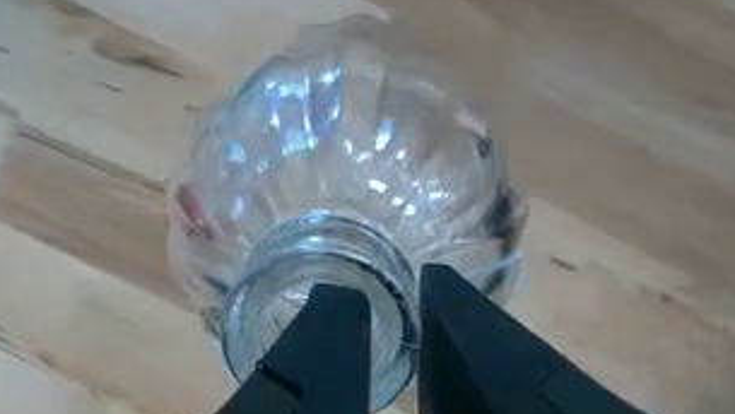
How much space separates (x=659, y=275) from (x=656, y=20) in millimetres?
91

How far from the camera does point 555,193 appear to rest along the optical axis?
0.279 metres

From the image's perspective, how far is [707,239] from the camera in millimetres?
284

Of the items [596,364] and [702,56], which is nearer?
[702,56]

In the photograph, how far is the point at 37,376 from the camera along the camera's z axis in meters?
0.308

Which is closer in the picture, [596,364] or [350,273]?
[350,273]

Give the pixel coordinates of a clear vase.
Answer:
(348, 205)

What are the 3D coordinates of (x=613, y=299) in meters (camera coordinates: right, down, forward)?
(0.089, 0.033, 0.292)

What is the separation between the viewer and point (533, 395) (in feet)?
0.234

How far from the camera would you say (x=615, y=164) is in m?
0.275

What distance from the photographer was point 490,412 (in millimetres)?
68

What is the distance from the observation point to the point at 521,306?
0.294 metres

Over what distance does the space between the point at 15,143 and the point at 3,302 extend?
0.215 ft

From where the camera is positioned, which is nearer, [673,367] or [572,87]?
[572,87]

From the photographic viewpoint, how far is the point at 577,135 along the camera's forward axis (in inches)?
10.69

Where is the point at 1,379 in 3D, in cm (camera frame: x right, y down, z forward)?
(-14.8, 6.9, 30.9)

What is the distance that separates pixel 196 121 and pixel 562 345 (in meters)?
0.158
